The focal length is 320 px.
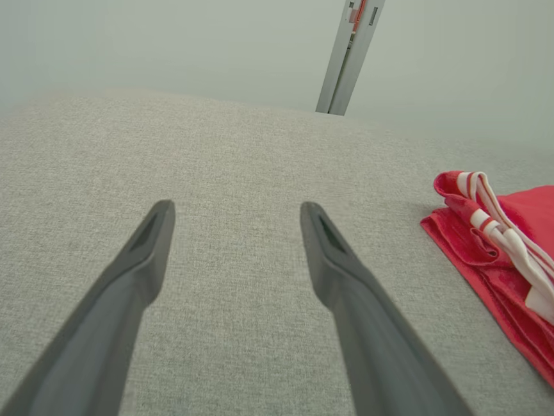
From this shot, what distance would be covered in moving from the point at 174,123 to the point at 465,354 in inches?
13.61

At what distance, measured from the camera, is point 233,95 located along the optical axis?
75.9cm

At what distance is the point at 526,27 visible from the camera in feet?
2.345

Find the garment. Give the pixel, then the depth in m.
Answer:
[542,274], 0.231 m

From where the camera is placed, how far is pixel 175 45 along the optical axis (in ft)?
2.216

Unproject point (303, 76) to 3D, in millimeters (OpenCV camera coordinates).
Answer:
(65, -316, 747)

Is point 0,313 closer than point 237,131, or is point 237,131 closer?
point 0,313

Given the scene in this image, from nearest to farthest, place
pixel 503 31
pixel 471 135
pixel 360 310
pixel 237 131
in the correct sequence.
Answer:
pixel 360 310
pixel 237 131
pixel 503 31
pixel 471 135

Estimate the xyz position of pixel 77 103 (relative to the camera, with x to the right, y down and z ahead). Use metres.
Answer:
(-0.266, -0.141, 0.375)

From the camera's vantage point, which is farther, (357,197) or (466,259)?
(357,197)

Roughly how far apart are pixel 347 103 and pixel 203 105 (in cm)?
48.0

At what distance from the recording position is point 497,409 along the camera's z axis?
199 millimetres

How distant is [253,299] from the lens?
0.207m

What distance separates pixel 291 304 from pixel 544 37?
2.941 ft

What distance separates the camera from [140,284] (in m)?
0.074

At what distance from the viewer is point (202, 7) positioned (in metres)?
0.632

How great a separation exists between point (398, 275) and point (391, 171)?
0.147 meters

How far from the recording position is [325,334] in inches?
8.00
